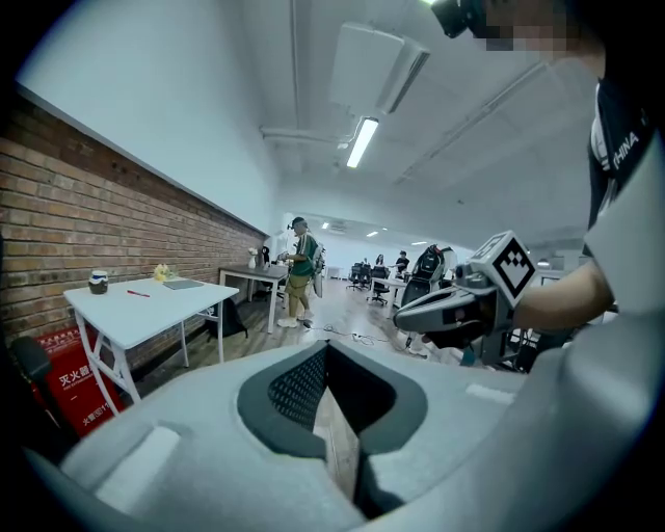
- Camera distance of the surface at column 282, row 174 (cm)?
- 349.1cm
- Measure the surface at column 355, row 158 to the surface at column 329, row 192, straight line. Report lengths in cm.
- 135.8cm
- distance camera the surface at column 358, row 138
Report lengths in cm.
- 191.0cm
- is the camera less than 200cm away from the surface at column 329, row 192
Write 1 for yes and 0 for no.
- 0
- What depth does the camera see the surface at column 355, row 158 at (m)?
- 2.427m
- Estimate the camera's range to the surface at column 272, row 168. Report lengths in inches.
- 108.5in
